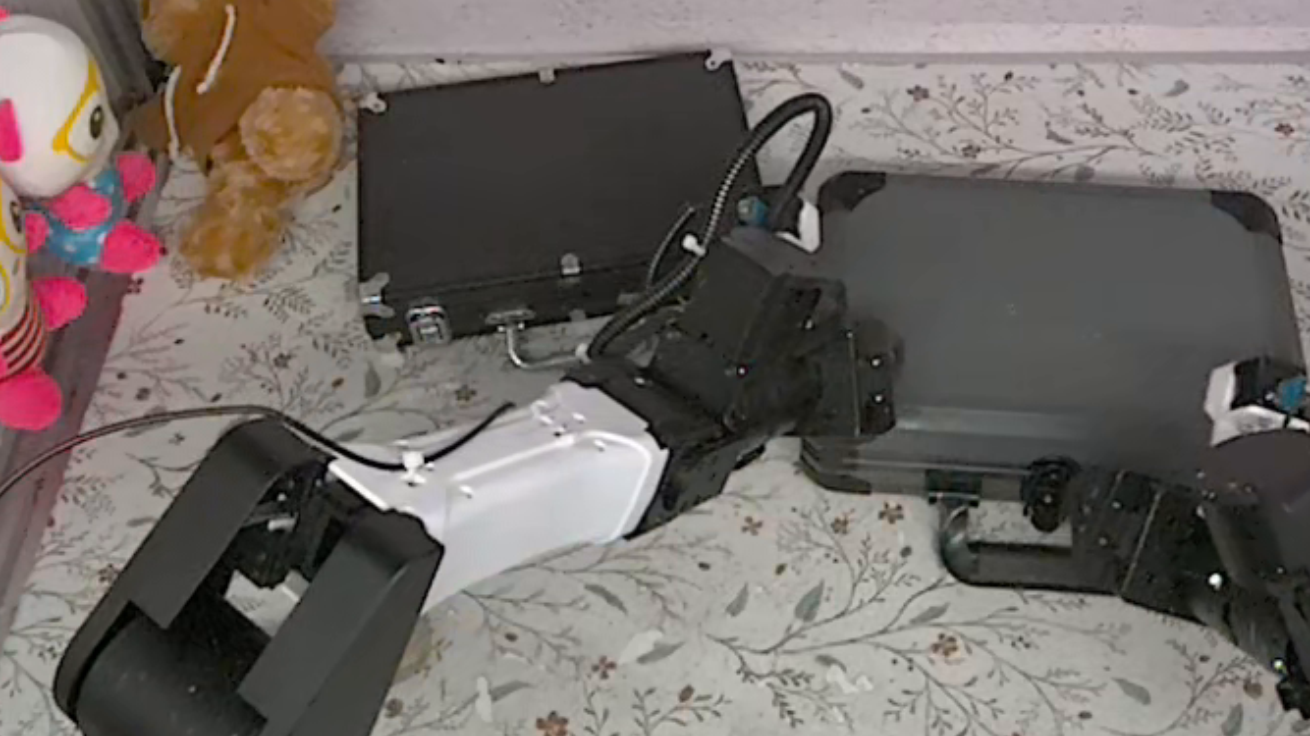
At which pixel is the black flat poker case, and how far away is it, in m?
(509, 199), 1.087 m
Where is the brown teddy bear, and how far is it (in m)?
(250, 77), 1.114 m
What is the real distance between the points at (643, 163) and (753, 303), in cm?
39.3
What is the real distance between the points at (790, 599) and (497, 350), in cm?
28.0
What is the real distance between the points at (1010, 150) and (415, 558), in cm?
78.0
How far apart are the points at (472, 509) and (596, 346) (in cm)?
21.3
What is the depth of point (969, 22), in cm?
126.7
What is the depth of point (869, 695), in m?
0.898
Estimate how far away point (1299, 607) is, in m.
0.647
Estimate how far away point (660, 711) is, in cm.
88.9
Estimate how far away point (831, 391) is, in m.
0.858
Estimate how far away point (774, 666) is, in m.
0.911
